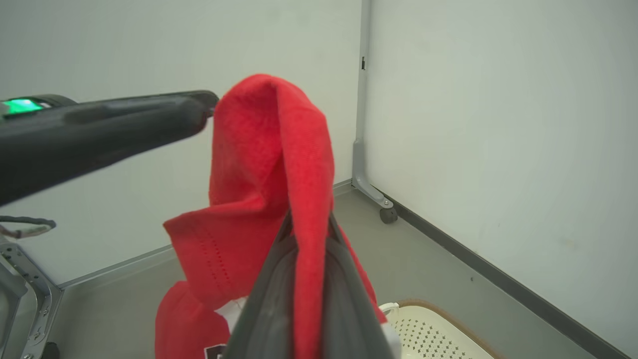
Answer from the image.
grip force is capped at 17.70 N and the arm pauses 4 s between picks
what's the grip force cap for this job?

17.70 N

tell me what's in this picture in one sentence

a dark gripper is by a bunched-up piece of red fabric, with a cream basket full of holes on the grey floor below and plain white panels behind.

does the camera sit more than 90 cm from the spot at pixel (564, 128)
(yes/no)

no

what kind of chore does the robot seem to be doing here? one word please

laundry

